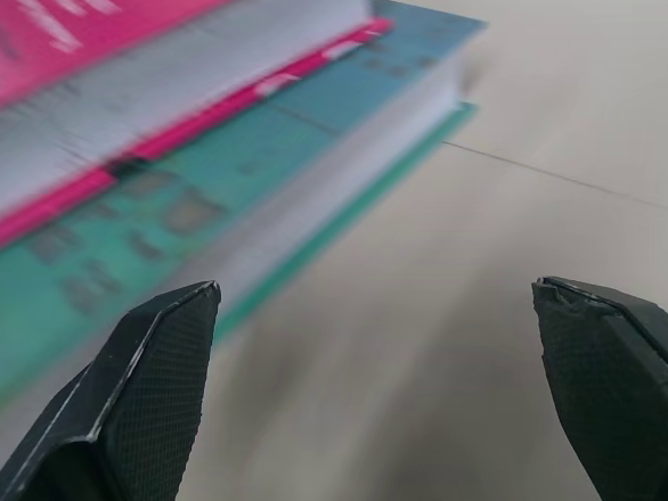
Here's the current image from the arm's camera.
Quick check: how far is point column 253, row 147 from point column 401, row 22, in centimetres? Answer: Just about 7.8 cm.
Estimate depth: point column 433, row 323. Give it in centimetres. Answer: 11.4 cm.
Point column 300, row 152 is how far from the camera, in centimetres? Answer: Point column 300, row 152 sits about 12.3 cm away.
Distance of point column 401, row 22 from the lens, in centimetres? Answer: It's roughly 15.9 cm from the lens.
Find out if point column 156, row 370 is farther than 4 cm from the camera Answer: Yes
